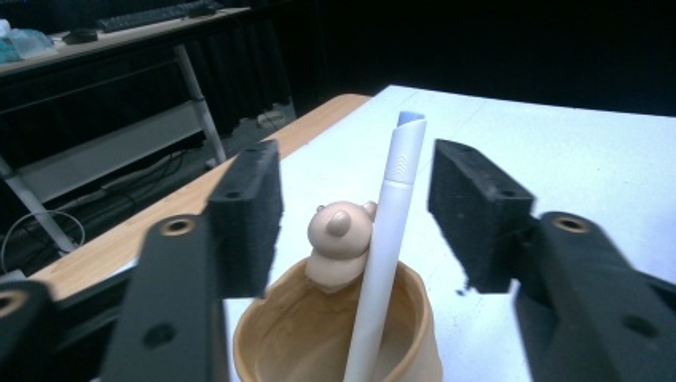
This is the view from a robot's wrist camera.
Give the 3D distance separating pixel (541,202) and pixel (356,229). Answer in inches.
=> 8.4
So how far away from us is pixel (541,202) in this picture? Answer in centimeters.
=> 27.9
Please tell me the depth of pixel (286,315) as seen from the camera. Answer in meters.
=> 0.154
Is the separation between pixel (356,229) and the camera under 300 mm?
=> yes
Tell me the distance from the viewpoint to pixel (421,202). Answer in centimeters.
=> 29.8
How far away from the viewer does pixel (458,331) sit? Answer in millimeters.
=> 198
